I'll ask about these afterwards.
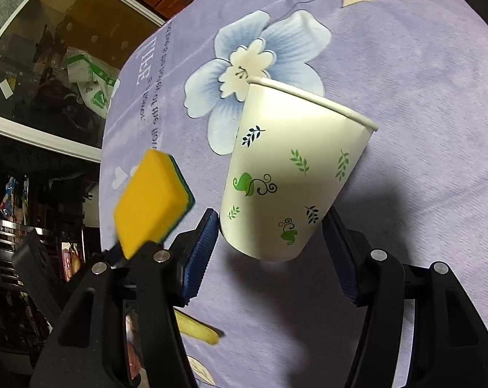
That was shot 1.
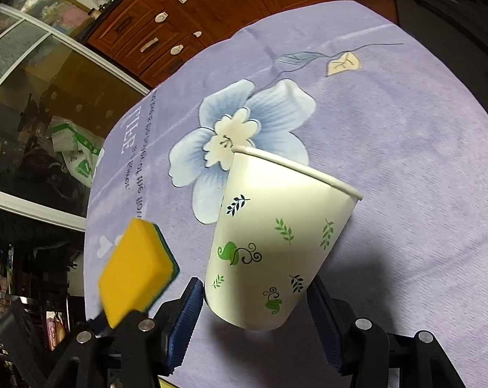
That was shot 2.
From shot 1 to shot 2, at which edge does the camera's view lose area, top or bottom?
bottom
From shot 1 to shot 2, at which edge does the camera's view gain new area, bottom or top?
top
